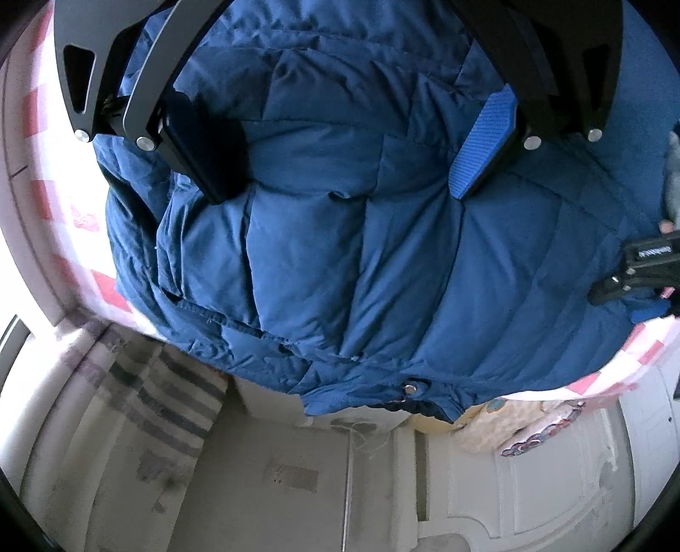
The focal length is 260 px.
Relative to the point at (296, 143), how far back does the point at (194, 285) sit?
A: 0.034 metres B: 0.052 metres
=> A
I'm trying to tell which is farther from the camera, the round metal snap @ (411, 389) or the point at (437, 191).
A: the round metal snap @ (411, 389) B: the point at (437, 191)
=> A
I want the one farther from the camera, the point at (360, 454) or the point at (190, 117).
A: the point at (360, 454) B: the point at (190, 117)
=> A
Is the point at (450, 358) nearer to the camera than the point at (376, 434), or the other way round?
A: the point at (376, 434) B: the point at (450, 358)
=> B
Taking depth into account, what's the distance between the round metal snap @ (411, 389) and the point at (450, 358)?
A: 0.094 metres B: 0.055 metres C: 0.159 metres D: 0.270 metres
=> A
